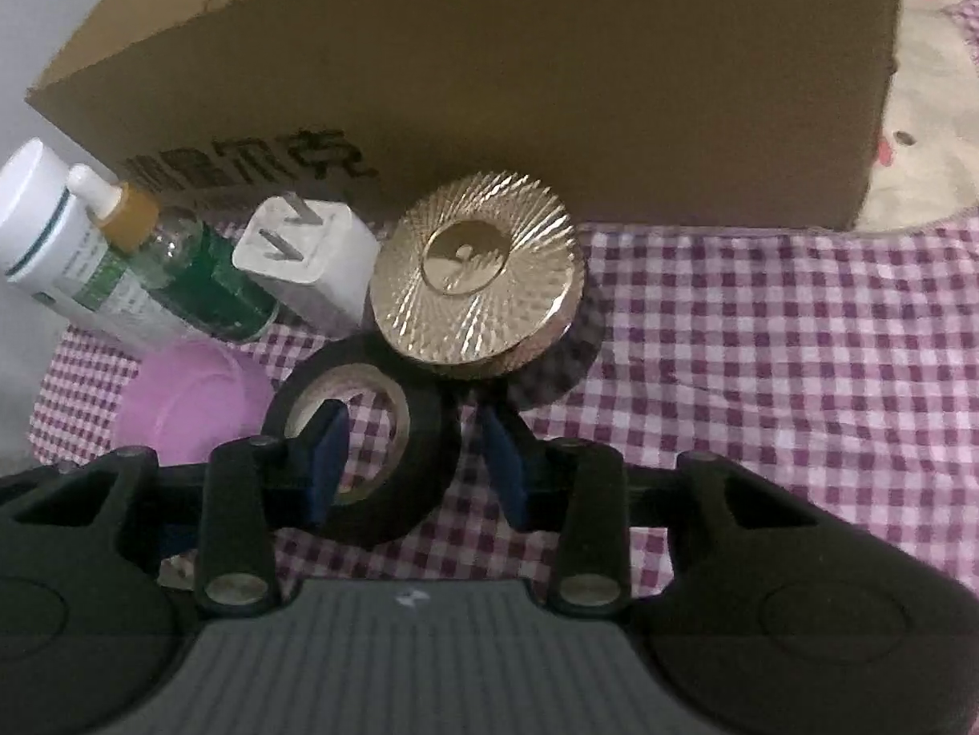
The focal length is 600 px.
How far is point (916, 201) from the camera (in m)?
0.129
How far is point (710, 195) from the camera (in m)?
0.147
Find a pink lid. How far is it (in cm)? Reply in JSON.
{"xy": [197, 396], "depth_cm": 21.1}
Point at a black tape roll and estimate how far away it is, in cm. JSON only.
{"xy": [384, 508], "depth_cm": 13.7}
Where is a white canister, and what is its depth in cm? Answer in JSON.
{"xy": [28, 229], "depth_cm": 18.0}
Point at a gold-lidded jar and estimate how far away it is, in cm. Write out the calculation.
Position in the image: (477, 276)
Edges: (384, 335), (572, 222)
Apparent size = sqrt((572 - 384)**2 + (335 - 222)**2) = 219 px
Actual size ~ 5.2 cm
Distance from the camera = focal length * actual size / apparent size = 600 * 5.2 / 219 = 14.2 cm
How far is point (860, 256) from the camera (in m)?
0.131
